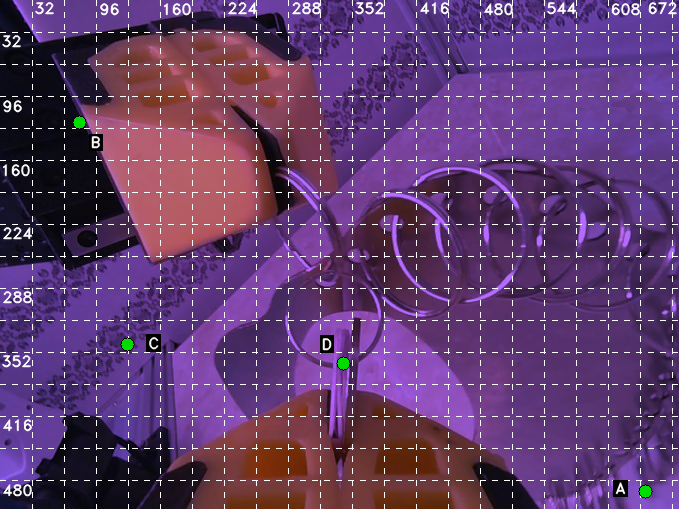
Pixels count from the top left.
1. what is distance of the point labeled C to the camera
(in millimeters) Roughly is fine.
737 millimeters.
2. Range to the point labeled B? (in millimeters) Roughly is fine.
123 millimeters.
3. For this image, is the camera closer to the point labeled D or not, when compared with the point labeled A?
Yes.
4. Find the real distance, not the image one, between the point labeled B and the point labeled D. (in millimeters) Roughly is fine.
109 millimeters.
